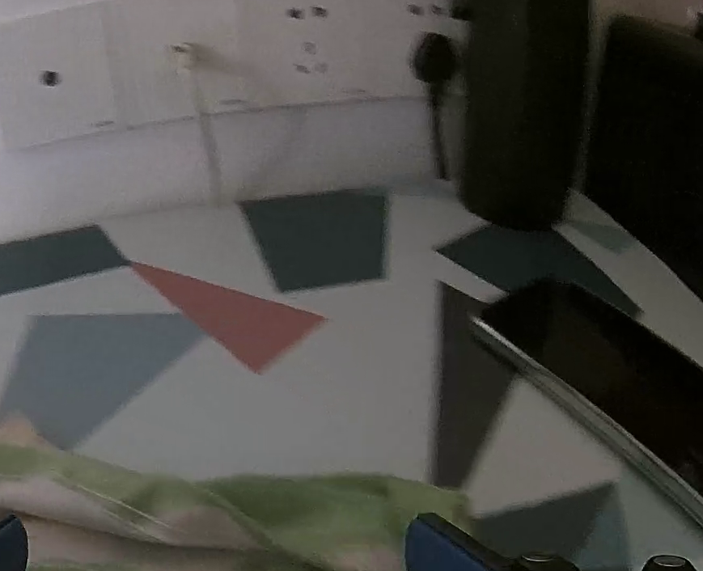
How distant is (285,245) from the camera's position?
37.4 centimetres

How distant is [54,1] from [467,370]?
1.079 feet

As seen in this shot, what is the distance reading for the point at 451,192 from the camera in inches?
17.69

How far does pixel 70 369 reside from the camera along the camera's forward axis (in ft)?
0.896

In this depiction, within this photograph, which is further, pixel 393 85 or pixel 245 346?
pixel 393 85

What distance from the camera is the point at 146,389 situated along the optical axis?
0.869ft

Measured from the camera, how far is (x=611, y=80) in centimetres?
42.6

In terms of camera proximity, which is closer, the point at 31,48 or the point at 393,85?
the point at 31,48

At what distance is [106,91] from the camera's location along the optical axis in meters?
0.364

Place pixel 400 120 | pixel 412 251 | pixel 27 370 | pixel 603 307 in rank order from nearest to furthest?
pixel 27 370 < pixel 603 307 < pixel 412 251 < pixel 400 120

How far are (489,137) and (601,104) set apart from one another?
5.13 inches

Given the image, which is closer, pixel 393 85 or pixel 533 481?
pixel 533 481

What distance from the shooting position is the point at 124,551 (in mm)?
168

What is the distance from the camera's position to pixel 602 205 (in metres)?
0.463

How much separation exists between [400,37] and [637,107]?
0.183 metres

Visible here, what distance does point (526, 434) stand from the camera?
0.827ft

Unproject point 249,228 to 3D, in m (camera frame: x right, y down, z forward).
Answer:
(-0.066, -0.038, 0.393)

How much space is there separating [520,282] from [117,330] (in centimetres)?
23.1

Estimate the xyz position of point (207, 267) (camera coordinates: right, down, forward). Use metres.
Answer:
(-0.085, -0.011, 0.352)

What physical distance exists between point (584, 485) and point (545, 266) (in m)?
0.168

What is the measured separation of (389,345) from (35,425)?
17.3 cm

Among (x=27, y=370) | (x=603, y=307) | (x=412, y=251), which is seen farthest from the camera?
(x=412, y=251)

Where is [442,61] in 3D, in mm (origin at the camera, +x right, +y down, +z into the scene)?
(71, -162, 416)
